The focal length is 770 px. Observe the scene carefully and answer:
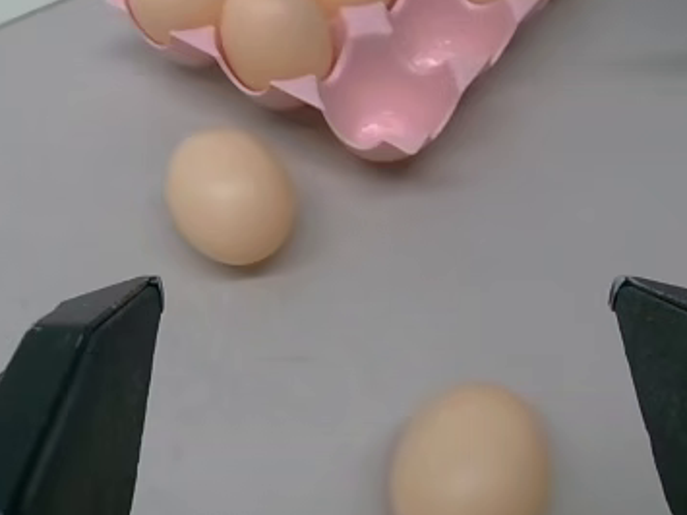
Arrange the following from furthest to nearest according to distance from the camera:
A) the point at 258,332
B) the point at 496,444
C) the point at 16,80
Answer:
the point at 16,80
the point at 258,332
the point at 496,444

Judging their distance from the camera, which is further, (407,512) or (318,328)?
(318,328)

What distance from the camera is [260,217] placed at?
226mm

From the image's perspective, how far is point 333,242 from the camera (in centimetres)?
25.2

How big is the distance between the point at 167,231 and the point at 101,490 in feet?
0.593

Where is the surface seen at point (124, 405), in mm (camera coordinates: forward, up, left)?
(84, -17, 24)

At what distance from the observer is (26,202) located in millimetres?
255

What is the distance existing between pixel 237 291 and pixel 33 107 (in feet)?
0.389

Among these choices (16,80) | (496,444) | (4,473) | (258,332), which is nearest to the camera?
(4,473)

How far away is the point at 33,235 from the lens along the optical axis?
0.808ft

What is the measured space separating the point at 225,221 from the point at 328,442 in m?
0.070

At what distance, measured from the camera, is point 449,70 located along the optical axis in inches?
10.51

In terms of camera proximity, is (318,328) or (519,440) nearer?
(519,440)

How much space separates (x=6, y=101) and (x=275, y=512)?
0.192 meters

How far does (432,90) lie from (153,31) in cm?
10.5

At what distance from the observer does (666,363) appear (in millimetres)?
92

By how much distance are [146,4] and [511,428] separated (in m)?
0.196

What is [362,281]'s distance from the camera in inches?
9.51

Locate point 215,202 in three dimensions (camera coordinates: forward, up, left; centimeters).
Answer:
(22.4, 1.6, 3.8)

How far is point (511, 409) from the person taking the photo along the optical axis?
18.8cm

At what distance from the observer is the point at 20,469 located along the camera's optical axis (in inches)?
2.38

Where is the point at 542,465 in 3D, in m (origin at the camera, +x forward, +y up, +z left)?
(0.183, -0.050, -0.047)

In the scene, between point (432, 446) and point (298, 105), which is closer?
point (432, 446)
